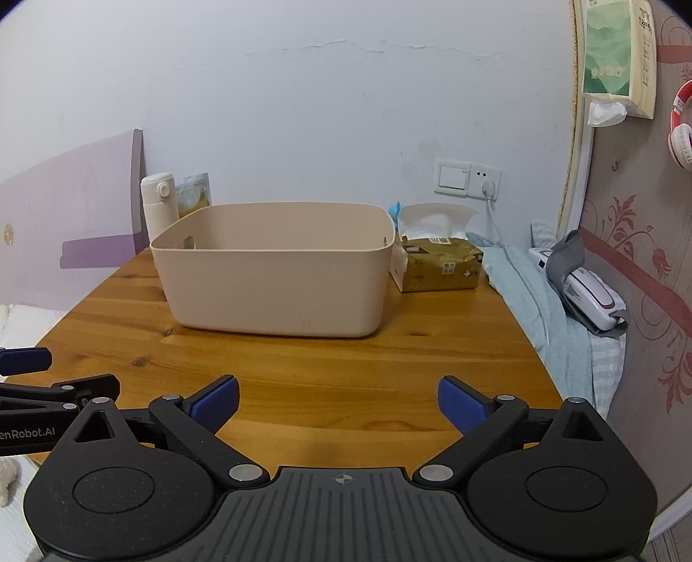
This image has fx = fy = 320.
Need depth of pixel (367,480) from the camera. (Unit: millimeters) 56
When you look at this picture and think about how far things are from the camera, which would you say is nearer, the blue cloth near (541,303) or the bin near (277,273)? bin
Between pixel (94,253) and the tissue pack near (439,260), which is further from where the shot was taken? pixel (94,253)
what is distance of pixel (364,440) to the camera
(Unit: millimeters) 259
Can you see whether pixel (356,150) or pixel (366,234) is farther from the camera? pixel (356,150)
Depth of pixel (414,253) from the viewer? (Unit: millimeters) 446
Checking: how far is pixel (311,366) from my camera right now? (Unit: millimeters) 338
